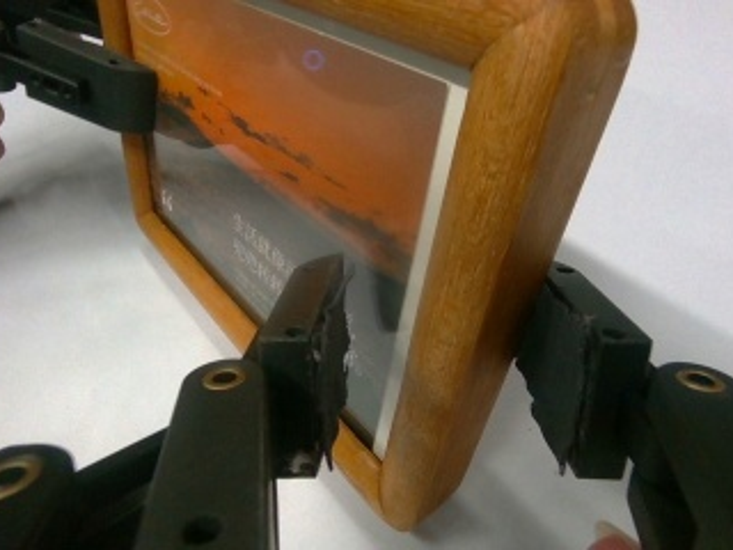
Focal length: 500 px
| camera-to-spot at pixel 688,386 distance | 6 centimetres |
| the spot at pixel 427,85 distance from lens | 7 centimetres |
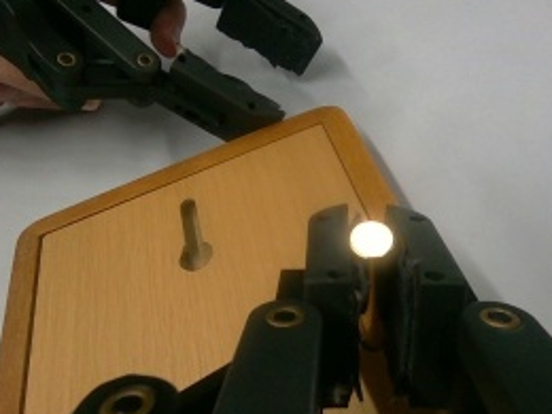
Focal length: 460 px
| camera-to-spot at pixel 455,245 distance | 14 centimetres |
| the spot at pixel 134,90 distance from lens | 16 centimetres |
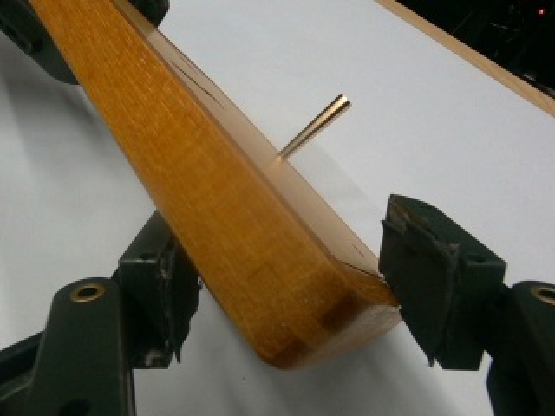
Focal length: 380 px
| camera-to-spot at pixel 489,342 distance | 7 centimetres |
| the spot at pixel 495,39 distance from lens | 141 centimetres |
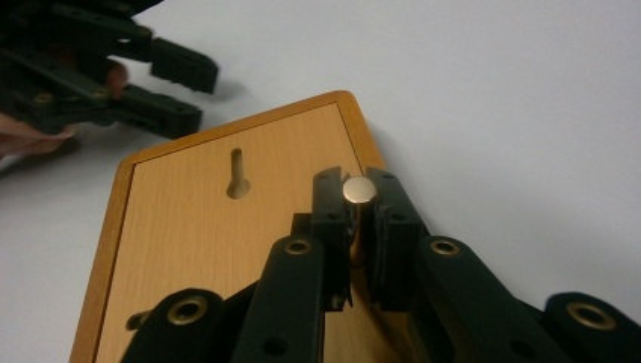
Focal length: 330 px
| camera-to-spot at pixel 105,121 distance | 18 centimetres |
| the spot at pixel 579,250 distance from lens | 12 centimetres |
